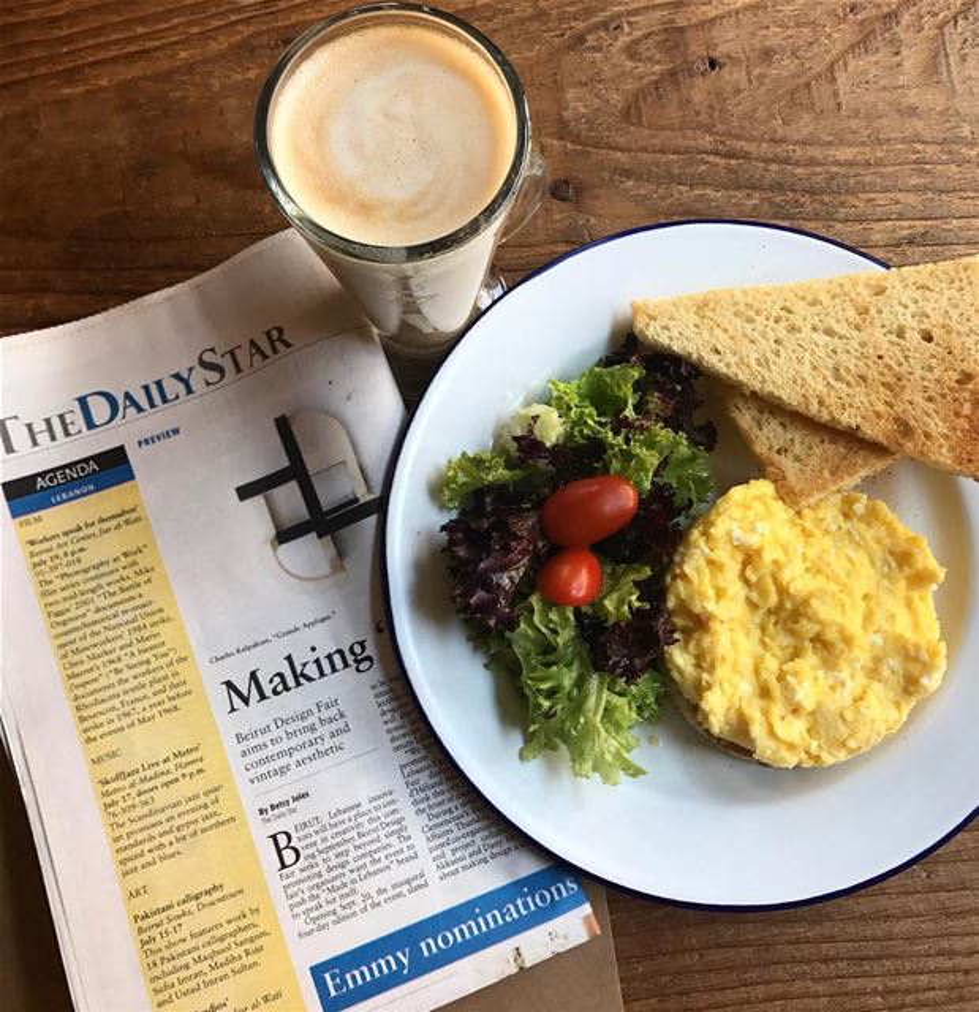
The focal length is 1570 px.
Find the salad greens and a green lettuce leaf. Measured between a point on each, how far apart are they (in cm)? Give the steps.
Salad greens: pixel (513, 544), depth ~ 53.4 cm
Green lettuce leaf: pixel (576, 696), depth ~ 54.0 cm
Gap across the image ~ 5.7 cm
Depth gap = 54.0 - 53.4 = 0.6 cm
Straight-line distance = sqrt(gap across the image**2 + depth gap**2) = sqrt(5.7**2 + 0.6**2) = 5.7 cm
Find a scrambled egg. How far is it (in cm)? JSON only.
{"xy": [802, 623], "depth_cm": 54.0}
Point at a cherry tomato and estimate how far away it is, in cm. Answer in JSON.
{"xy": [589, 509], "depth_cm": 52.9}
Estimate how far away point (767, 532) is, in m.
0.54
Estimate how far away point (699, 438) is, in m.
0.56
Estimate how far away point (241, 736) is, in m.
0.56
